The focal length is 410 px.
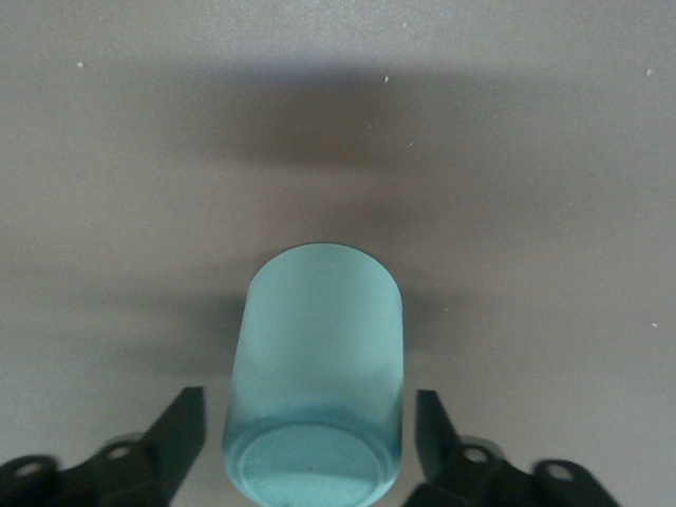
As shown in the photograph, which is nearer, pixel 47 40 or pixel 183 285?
pixel 47 40

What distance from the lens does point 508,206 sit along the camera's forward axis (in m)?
0.169

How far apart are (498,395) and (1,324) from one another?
0.840ft

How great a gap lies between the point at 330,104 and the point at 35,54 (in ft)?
0.350

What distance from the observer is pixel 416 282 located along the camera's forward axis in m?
0.187

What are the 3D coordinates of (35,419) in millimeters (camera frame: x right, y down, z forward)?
(-174, 94, 231)

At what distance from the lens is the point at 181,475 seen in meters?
0.131

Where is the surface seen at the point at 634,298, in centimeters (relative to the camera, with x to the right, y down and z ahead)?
(13.7, 2.0, 18.9)

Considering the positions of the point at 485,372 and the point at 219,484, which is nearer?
the point at 485,372

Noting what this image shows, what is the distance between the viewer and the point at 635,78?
14.6 centimetres

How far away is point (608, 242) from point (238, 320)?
17.1 centimetres

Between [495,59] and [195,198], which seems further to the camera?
[195,198]

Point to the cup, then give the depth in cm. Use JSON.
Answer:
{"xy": [318, 359], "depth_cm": 12.6}

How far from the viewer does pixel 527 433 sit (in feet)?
0.757

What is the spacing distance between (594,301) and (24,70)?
0.832ft

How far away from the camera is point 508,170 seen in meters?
0.162

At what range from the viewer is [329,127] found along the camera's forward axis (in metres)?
0.156

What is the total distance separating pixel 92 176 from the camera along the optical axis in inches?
6.51
